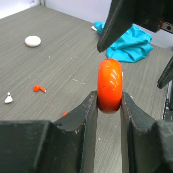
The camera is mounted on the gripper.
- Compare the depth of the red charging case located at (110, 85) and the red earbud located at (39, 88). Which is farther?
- The red earbud
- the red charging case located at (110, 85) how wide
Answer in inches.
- About 0.8 in
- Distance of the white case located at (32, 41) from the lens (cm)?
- About 53.9 cm
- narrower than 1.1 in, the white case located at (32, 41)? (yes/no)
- No
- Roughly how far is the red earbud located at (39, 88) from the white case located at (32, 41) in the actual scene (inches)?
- About 8.5 in
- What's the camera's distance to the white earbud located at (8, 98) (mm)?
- About 367 mm
